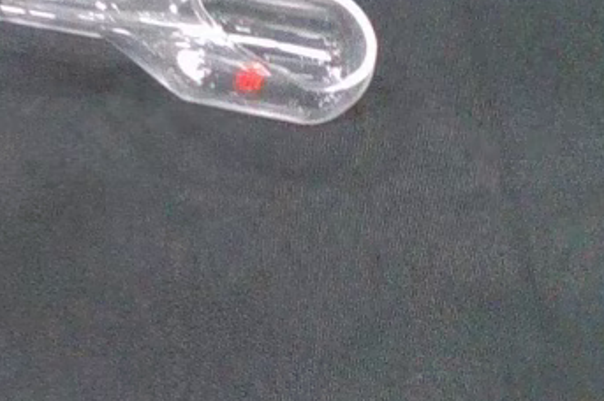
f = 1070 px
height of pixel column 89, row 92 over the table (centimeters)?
Approximately 0.0 cm.

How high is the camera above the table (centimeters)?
Approximately 22.2 cm.

